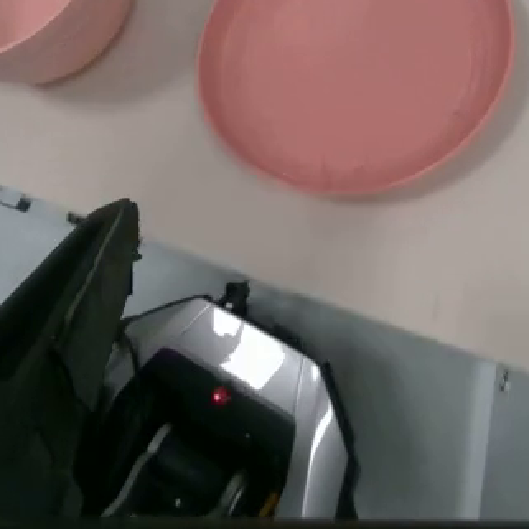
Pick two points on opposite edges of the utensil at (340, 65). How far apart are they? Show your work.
True size ~ 17.7 cm
Opposite edges: (198, 65), (510, 65)
Apparent size = 510 - 198 = 312 px
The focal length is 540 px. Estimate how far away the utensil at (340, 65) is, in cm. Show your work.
Distance = focal length * true size / apparent size = 540 * 17.7 / 312 = 30.6 cm
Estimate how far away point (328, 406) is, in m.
0.995
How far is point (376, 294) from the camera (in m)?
0.279
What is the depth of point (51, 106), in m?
0.354
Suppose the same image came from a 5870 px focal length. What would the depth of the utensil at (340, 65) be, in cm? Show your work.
Distance = focal length * true size / apparent size = 5870 * 17.7 / 312 = 333.0 cm
